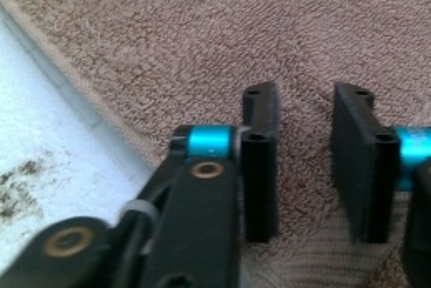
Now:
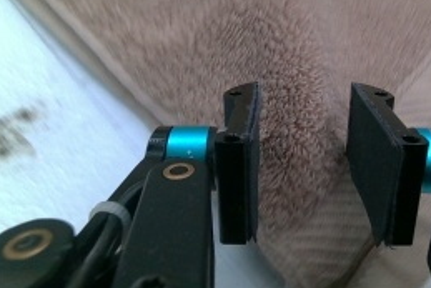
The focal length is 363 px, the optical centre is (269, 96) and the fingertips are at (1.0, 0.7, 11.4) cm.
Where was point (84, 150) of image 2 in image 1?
[95, 208]
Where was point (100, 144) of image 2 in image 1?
[114, 199]
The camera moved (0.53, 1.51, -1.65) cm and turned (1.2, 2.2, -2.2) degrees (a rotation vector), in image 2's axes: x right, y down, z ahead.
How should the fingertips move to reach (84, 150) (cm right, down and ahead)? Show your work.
In image 1: (95, 208)
Lens distortion: small
With the camera's turn undone = (95, 208) rotated by (-1.2, -2.2, 2.2) degrees = (72, 211)
Parallax in y = 211 - 150 = 61 px
Pixels from centre = 211 - 96 = 115 px
Depth = (focal length · move down - pixels from centre · move ahead) / parallax = (363 · 1.51 - 115 · (-1.65)) / 61 = (548.13 - (-189.75)) / 61 = 737.88 / 61 = 12.1 cm
Right of the camera = (x - centre x) · depth / focal length = (84 - 269) · 12.1 / 363 = -6.2 cm
Down from the camera = (y - centre y) · depth / focal length = (150 - 96) · 12.1 / 363 = 1.8 cm
From the fingertips = (right, down, depth) - fingertips = (-6.2, 1.8, 12.1) - (1.0, 0.7, 11.4) = (-7.2, 1.1, 0.7) cm
Between the fingers? no
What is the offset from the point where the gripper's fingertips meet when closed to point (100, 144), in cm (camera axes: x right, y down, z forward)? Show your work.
In image 1: (114, 199)
Lens distortion: small
With the camera's turn undone = (114, 199) rotated by (-1.2, -2.2, 2.2) degrees = (92, 203)
Parallax in y = 203 - 144 = 59 px
Pixels from centre = 203 - 96 = 107 px
Depth = (focal length · move down - pixels from centre · move ahead) / parallax = (363 · 1.51 - 107 · (-1.65)) / 59 = (548.13 - (-176.55)) / 59 = 724.68 / 59 = 12.3 cm
Right of the camera = (x - centre x) · depth / focal length = (100 - 269) · 12.3 / 363 = -5.7 cm
Down from the camera = (y - centre y) · depth / focal length = (144 - 96) · 12.3 / 363 = 1.6 cm
From the fingertips = (right, down, depth) - fingertips = (-5.7, 1.6, 12.3) - (1.0, 0.7, 11.4) = (-6.7, 0.9, 0.9) cm
Between the fingers? no
